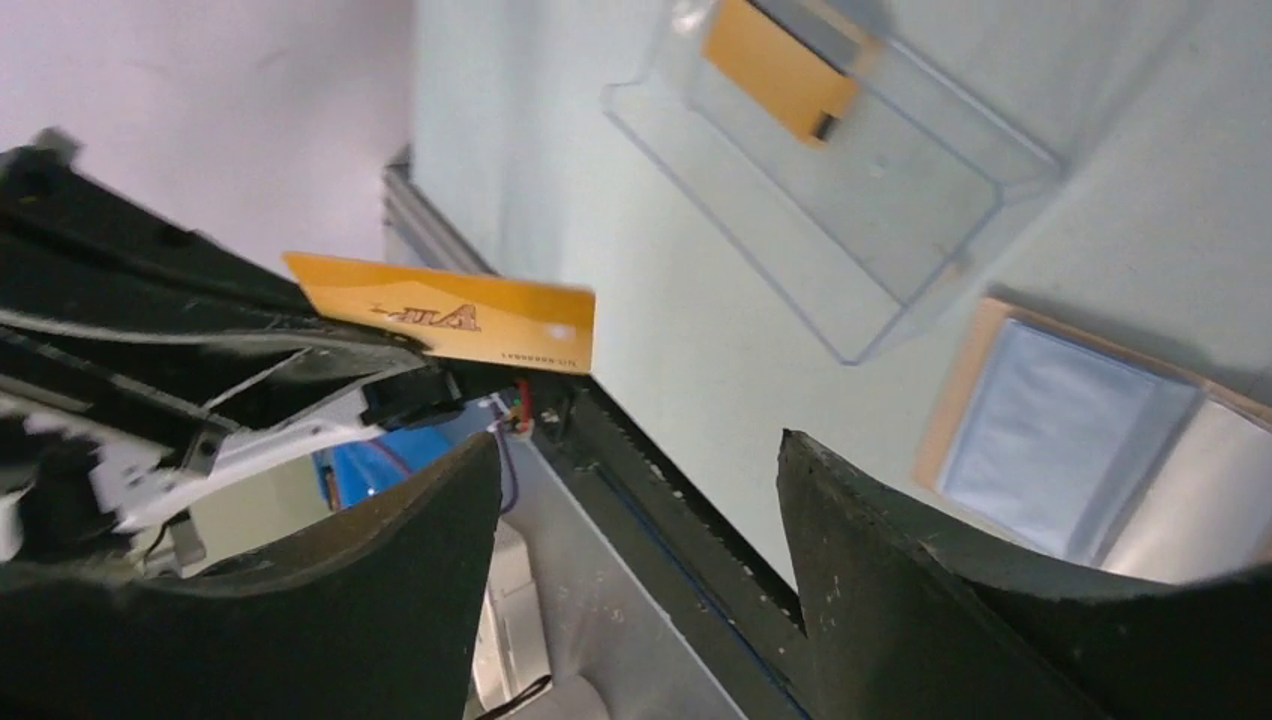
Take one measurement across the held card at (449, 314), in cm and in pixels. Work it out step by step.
Real size ≈ 8.5 cm
Edges: (306, 296), (593, 333)
Size in pixels = sqrt((593 - 306)^2 + (333 - 296)^2) = 289 px
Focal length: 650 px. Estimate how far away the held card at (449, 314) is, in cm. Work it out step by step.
Depth = focal length * real size / size in pixels = 650 * 8.5 / 289 = 19.1 cm
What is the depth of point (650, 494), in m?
0.52
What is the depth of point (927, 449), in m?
0.32
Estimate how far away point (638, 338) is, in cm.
48.2
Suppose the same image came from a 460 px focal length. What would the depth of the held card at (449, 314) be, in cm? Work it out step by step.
Depth = focal length * real size / size in pixels = 460 * 8.5 / 289 = 13.5 cm
